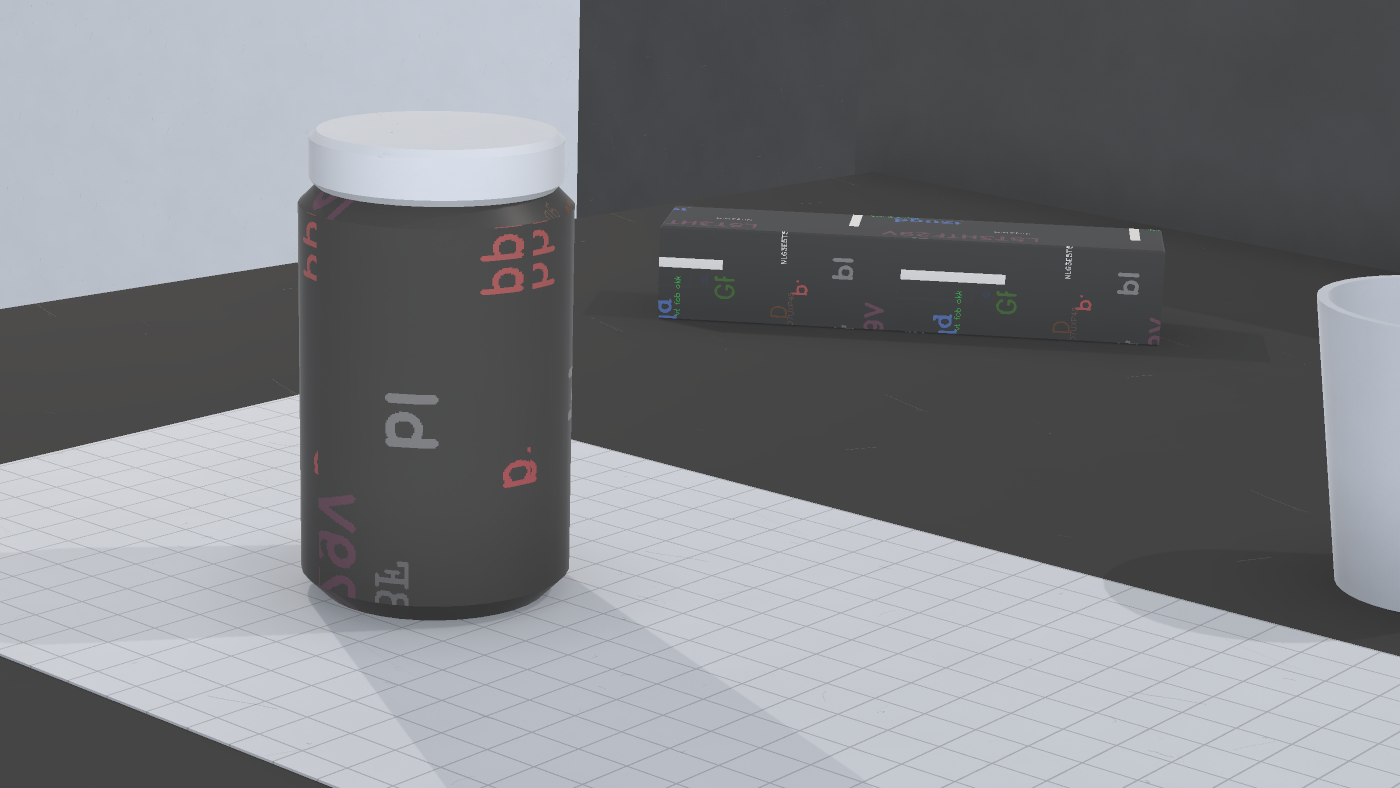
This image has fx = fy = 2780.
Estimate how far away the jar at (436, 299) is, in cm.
76.1
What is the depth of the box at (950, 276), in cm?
109.2
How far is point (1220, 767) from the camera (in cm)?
66.6
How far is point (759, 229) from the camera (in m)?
1.10
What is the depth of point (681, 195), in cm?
241.9
